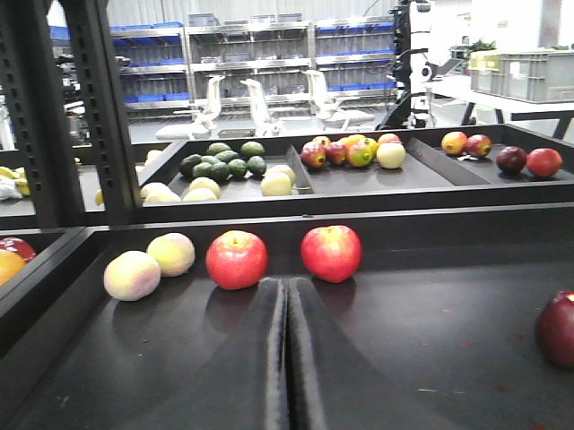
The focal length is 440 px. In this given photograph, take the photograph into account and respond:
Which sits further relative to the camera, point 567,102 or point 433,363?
point 567,102

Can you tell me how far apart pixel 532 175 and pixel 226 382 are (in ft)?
4.373

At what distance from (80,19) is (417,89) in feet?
6.004

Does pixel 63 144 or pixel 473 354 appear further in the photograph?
pixel 63 144

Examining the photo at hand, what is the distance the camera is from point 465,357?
1.748 feet

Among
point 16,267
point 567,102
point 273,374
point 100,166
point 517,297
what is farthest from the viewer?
point 567,102

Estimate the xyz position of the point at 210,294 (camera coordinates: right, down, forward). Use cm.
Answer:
(-11.9, 15.0, 71.4)

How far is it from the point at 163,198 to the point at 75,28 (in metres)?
0.374

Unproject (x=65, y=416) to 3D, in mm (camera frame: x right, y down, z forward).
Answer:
(-235, 233, 484)

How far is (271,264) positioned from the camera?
2.614ft

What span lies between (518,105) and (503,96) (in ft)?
0.848

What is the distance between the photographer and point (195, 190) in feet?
3.267

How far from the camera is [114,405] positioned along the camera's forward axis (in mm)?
495

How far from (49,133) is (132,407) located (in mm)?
550

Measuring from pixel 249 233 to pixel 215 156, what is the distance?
66.3 cm

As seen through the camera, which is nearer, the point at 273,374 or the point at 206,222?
the point at 273,374

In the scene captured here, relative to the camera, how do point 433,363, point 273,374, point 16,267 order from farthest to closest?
1. point 16,267
2. point 433,363
3. point 273,374

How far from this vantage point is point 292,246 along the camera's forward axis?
82.1 centimetres

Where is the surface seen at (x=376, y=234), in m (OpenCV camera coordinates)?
(0.169, 0.061, 0.818)

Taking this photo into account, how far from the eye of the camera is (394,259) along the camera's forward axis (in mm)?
791

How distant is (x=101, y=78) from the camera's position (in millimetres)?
766

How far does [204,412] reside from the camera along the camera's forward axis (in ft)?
0.200

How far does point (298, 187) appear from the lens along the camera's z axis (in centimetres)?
118.4
